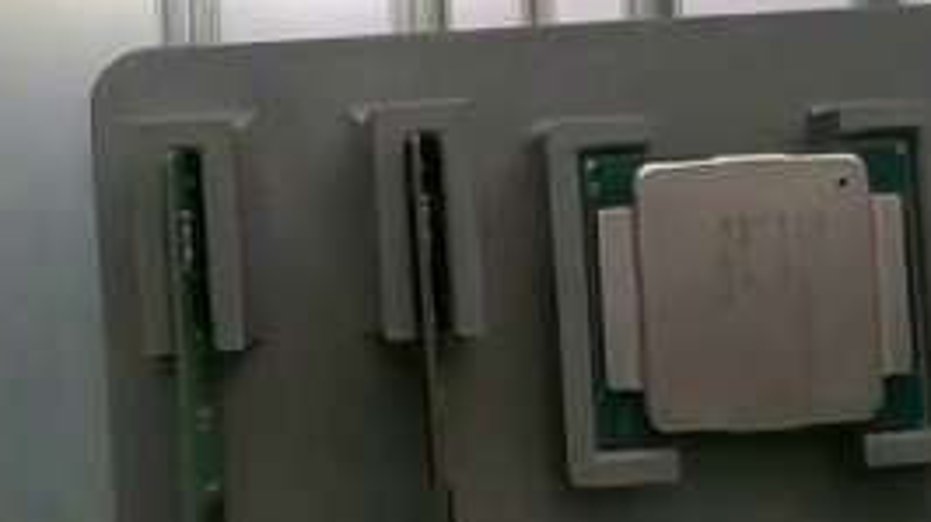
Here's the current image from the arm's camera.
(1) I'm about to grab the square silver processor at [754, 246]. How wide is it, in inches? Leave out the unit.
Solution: 1.5
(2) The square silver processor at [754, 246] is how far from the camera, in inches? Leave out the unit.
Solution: 8.5
